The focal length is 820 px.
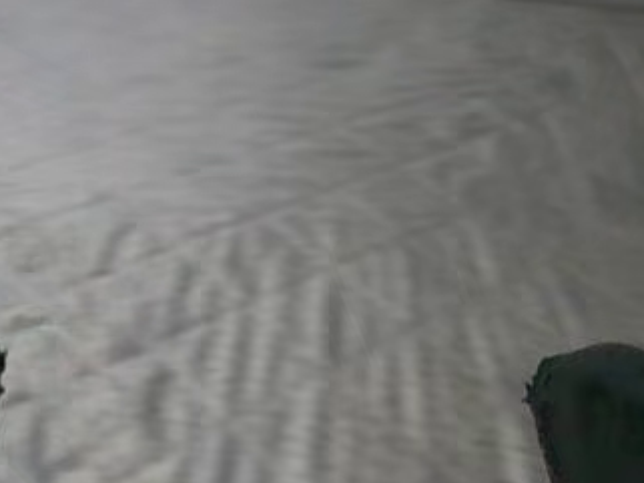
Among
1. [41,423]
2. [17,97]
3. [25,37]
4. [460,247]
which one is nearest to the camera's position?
[41,423]

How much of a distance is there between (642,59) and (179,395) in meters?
0.86

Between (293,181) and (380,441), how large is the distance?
32.6 centimetres

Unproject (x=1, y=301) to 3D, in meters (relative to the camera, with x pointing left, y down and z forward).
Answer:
(0.252, 0.046, 0.617)

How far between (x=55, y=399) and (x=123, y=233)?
20.2cm

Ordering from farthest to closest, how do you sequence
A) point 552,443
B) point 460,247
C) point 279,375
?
point 460,247 > point 279,375 > point 552,443

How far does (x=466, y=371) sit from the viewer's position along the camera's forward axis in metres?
0.64

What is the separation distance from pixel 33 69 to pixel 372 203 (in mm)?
427

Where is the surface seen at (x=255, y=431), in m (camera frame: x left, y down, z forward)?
(0.045, 0.131, 0.556)

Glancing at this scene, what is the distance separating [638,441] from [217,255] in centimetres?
63.4

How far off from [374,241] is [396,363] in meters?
0.15

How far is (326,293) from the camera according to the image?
2.263 ft

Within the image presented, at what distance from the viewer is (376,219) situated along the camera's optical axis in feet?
2.59

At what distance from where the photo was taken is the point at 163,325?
62.6 centimetres

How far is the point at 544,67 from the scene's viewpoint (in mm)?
1117

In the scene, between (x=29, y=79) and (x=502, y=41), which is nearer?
(x=29, y=79)

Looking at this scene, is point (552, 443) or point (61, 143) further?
point (61, 143)

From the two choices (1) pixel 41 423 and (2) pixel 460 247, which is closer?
(1) pixel 41 423

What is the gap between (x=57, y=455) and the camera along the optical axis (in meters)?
0.51

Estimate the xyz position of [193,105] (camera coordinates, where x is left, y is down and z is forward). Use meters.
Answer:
(0.142, -0.149, 0.911)

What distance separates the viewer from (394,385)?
0.62 m

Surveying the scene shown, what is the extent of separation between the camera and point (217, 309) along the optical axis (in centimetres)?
65.1

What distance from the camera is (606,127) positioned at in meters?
1.01
